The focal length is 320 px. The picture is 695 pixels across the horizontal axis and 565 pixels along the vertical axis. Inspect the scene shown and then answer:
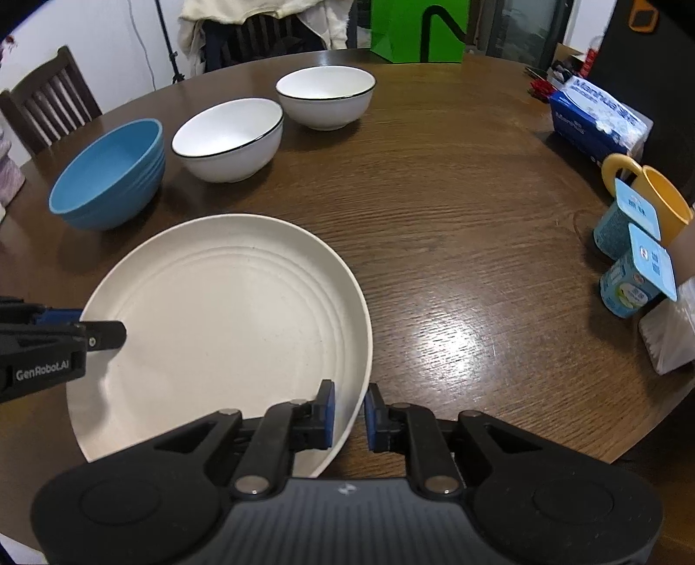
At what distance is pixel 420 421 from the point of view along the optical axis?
0.284 ft

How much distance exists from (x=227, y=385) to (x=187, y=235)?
10.7 cm

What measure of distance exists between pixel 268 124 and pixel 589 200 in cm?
39.8

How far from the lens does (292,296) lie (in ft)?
0.63

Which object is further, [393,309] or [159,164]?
[159,164]

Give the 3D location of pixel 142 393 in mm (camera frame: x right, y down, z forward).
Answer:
(-130, 50, 170)

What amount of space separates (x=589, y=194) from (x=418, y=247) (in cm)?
27.8

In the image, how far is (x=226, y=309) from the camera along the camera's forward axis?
0.639 feet

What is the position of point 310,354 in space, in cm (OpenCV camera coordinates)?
(-2.1, 2.2, 17.8)

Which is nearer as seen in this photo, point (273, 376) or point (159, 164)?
point (273, 376)

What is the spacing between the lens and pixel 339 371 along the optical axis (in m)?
0.17

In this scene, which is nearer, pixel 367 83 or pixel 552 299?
pixel 552 299

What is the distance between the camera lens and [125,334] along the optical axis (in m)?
0.18

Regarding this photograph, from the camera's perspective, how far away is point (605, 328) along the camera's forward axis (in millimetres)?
230

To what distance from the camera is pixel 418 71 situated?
1.516 feet

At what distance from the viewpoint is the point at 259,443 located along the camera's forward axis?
2.83 inches

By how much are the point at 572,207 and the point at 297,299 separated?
13.22 inches

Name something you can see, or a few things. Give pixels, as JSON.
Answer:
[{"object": "blue tissue pack", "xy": [599, 121]}, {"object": "white cloth", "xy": [669, 334]}, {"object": "yellow mug", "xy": [652, 200]}, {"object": "green bag", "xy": [416, 31]}]
